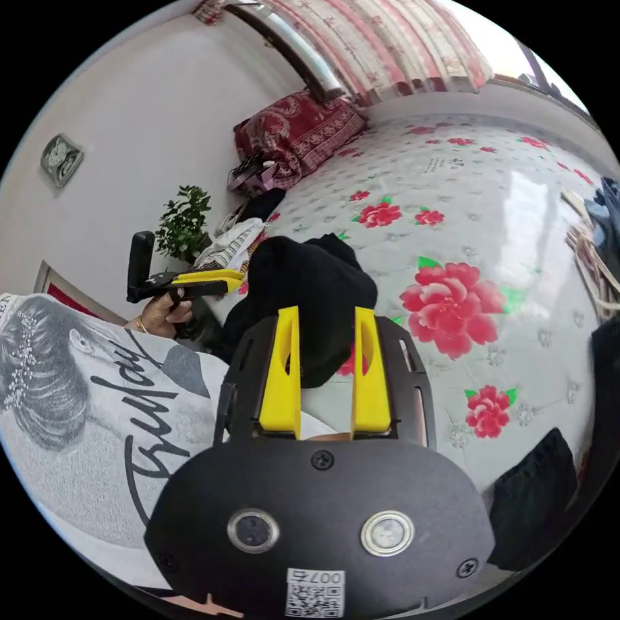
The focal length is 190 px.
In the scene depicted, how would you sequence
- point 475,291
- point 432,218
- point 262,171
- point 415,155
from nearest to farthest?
point 475,291
point 432,218
point 415,155
point 262,171

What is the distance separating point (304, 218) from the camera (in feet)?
2.963

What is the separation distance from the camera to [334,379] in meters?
0.399

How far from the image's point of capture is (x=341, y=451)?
0.148ft

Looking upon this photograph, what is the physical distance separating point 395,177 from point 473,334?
793 millimetres

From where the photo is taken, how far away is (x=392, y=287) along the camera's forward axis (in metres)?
0.468

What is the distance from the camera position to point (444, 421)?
0.861 ft

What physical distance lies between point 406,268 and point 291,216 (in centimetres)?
75.8

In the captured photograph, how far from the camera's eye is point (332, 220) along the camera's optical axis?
0.761 metres

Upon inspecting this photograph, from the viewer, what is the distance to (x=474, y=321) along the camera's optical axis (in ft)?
1.040

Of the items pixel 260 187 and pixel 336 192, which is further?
pixel 260 187

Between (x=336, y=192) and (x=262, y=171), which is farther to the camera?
(x=262, y=171)

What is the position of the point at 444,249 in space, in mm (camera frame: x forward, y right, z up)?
(433, 372, 169)

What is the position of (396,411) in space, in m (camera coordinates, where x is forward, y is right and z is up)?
(0.060, 0.032, -0.037)

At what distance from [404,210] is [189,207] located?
1.324 metres

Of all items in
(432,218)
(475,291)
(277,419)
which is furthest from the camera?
(432,218)

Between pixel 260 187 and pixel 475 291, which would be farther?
pixel 260 187

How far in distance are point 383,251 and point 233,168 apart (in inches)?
72.68

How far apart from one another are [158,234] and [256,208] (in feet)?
2.351

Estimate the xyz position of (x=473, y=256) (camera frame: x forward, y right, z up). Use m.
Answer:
(0.375, 0.427, 0.143)

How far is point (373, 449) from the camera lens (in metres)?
0.044

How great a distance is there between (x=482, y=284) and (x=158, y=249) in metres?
1.732

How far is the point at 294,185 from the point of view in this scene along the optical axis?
134.1cm
